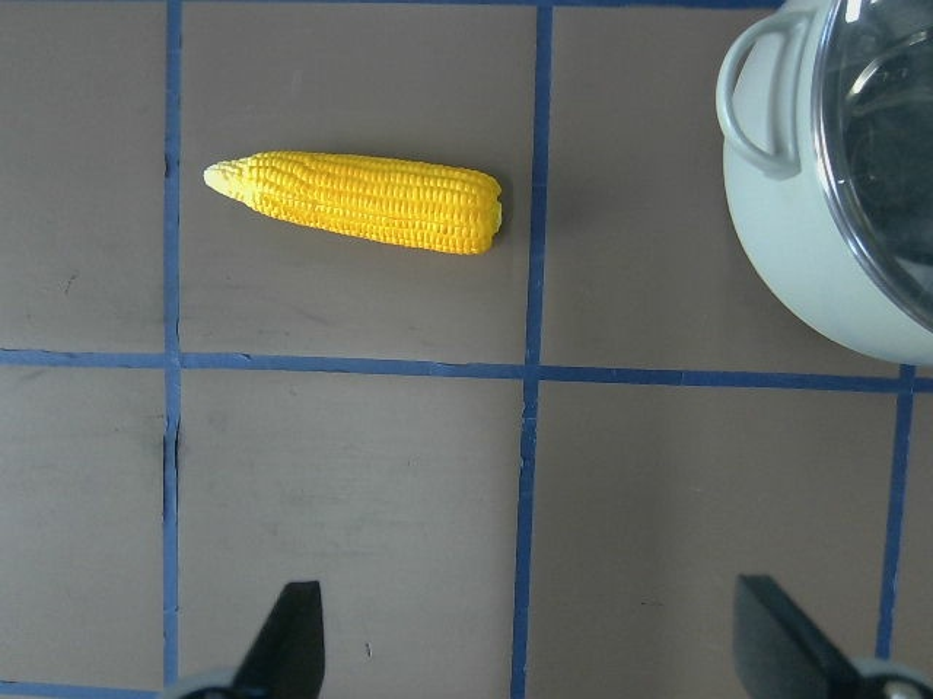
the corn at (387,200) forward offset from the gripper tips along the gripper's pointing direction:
0.25 meters.
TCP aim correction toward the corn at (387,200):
Left: 0.06 meters / up: 0.12 meters.
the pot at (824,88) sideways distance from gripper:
Right: 0.14 meters.
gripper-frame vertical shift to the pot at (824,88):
Up: 0.16 meters.
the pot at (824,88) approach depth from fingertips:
0.15 meters.
